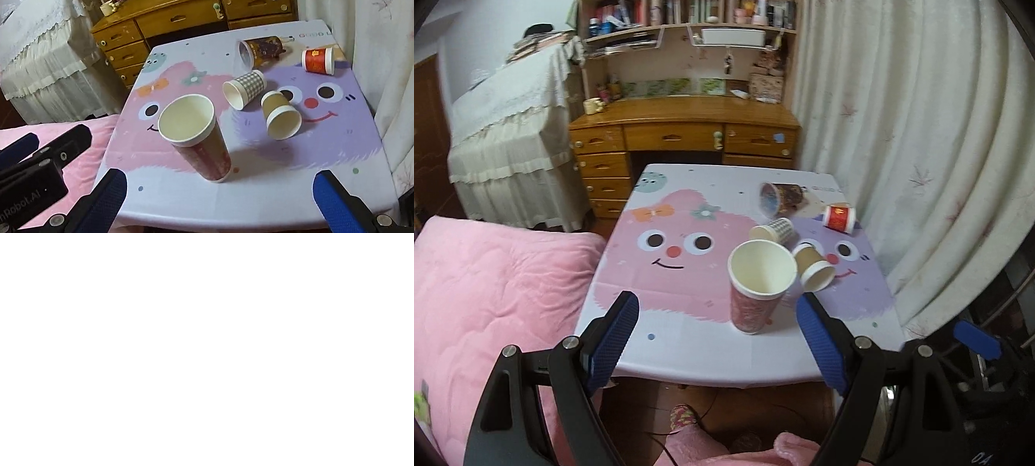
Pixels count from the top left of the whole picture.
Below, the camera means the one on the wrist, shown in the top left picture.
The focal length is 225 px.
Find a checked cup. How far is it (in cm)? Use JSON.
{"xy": [244, 88], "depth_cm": 58.7}
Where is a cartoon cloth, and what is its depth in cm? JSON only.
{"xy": [266, 203], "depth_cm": 43.1}
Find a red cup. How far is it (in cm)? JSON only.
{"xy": [318, 60], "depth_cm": 61.2}
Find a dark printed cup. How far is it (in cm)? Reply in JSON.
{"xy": [260, 52], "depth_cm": 68.8}
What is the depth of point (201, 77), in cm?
76.0
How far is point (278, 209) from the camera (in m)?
0.415
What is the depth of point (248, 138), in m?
0.553
